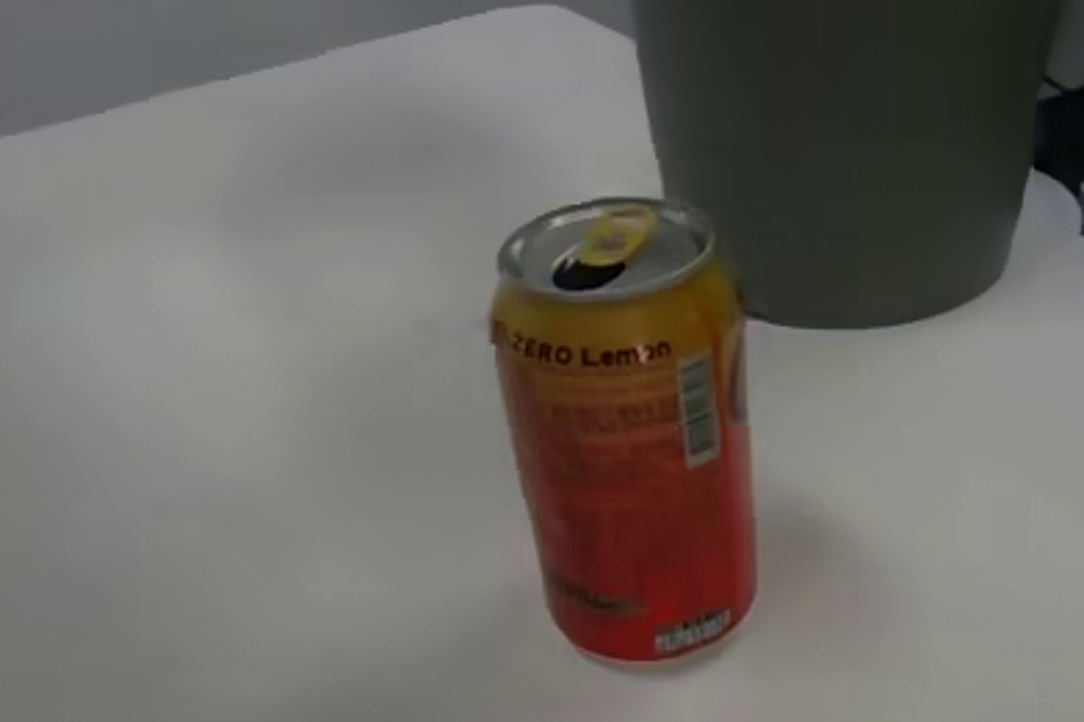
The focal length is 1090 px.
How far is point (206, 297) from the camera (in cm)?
56.7
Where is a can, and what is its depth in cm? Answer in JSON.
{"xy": [626, 432], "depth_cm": 26.5}
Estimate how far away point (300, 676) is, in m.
0.337
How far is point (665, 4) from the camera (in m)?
0.419
